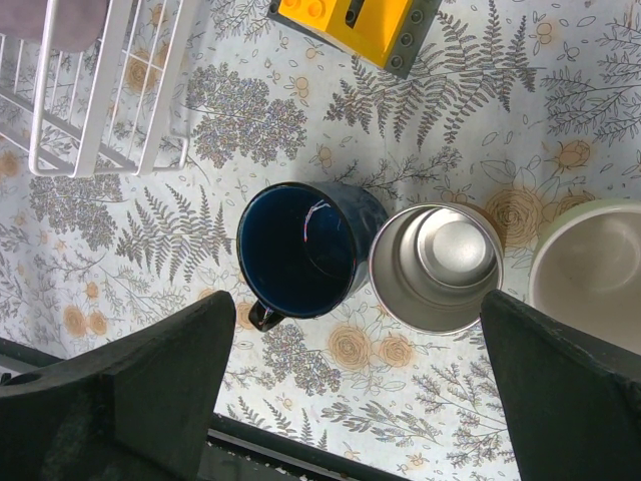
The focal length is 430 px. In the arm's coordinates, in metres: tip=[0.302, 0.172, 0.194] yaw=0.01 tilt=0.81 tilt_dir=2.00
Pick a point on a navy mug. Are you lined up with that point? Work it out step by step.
Navy mug: at (309, 225)
Where the gripper would land if lowered vertically: (460, 234)
Offset right in the picture ~ -0.120 m
Offset up in the picture ~ 0.002 m
Picture right, in the arm's axes = (cos(yaw), sin(yaw)) = (cos(0.01), sin(0.01)) = (1.000, 0.010)
Picture up, in the arm's axes = (-sin(yaw), cos(yaw)) = (-0.010, 1.000)
Move = offset right * picture right + offset up * picture up = -0.120 * (1.000, 0.010) + 0.002 * (-0.010, 1.000) = (-0.120, 0.001) m
Target = tip + move = (0.302, 0.172) + (-0.120, 0.001) = (0.182, 0.173) m
Distance to move = sqrt((-0.120)**2 + 0.001**2) = 0.120 m
Lined up (within 0.02 m)? 0.120 >= 0.02, so no
